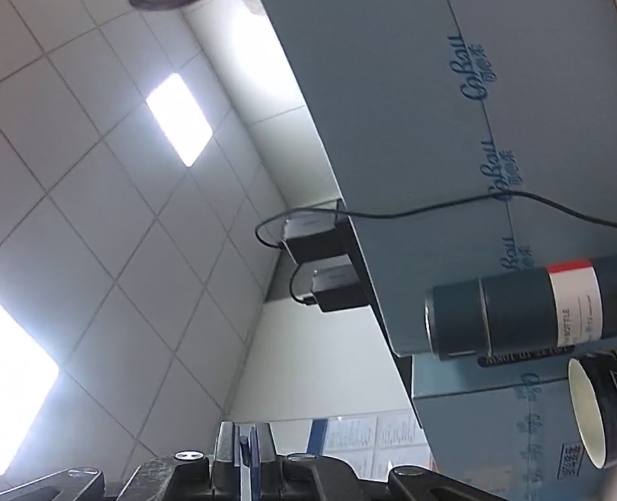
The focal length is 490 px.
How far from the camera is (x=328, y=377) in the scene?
315.7 cm

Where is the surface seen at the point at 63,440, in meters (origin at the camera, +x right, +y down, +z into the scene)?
(-1.109, 0.853, 1.924)

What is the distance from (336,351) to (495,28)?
312.0cm

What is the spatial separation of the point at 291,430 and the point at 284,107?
111.25 inches

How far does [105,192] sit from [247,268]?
1.567m

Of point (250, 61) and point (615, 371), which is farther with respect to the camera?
point (250, 61)

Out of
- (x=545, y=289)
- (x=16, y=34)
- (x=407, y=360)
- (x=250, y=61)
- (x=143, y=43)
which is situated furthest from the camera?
(x=250, y=61)

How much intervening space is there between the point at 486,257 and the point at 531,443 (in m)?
0.342

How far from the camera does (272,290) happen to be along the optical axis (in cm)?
418.6

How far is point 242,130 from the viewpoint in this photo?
446.3 cm

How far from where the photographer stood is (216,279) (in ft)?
11.393

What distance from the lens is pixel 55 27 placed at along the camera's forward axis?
2.433 metres

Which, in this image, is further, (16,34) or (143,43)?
(143,43)

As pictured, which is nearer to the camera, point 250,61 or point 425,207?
point 425,207

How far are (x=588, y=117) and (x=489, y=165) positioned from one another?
0.330 ft

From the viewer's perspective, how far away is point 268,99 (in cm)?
434.5

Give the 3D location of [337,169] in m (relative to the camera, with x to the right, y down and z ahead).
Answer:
(0.026, -0.071, 0.427)

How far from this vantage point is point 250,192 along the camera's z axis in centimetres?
430.5

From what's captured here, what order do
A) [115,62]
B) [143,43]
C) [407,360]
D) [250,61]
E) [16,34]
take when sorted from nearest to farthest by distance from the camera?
[407,360] < [16,34] < [115,62] < [143,43] < [250,61]

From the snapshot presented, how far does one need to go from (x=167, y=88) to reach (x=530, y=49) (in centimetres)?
351.0

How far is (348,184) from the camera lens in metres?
0.430

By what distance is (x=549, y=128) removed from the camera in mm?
365

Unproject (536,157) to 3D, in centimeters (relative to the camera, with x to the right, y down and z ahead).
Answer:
(19.2, -8.2, 37.8)
